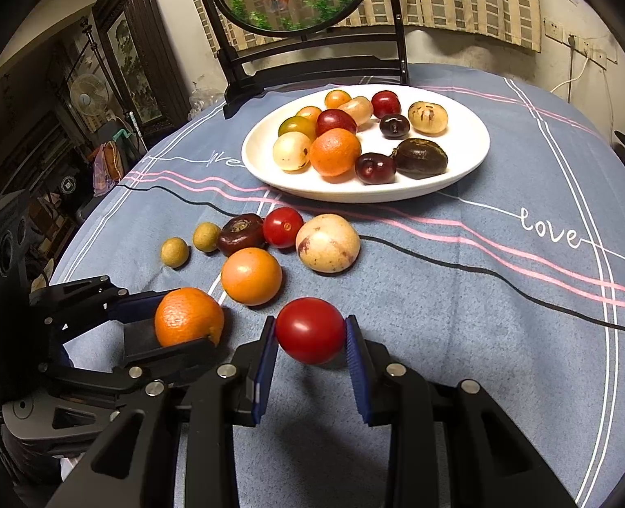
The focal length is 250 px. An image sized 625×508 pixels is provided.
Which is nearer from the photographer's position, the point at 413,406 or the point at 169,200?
the point at 413,406

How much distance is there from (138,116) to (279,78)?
158.4 centimetres

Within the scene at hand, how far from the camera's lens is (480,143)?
0.173 m

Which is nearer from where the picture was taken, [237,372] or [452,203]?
[237,372]

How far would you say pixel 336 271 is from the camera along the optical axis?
159 mm

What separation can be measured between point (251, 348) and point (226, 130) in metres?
0.381

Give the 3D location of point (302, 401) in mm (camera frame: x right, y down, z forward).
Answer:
(-5, 80, 120)

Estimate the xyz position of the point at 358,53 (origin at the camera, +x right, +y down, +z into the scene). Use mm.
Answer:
(190, -842, 790)

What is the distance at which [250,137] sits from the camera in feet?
0.830

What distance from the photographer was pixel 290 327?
0.105 meters

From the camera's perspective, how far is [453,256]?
147 mm

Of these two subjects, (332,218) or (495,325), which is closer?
(495,325)

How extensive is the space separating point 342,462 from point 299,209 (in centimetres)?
18.4

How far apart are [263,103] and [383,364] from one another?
1.492 ft

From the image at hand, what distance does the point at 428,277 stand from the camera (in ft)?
0.475

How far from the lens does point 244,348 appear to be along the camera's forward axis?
92 millimetres

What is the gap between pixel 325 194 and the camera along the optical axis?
0.167 meters

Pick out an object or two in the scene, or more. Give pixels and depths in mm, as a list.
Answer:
- mandarin (188, 317): 126 mm
- red cherry tomato (310, 330): 102 mm
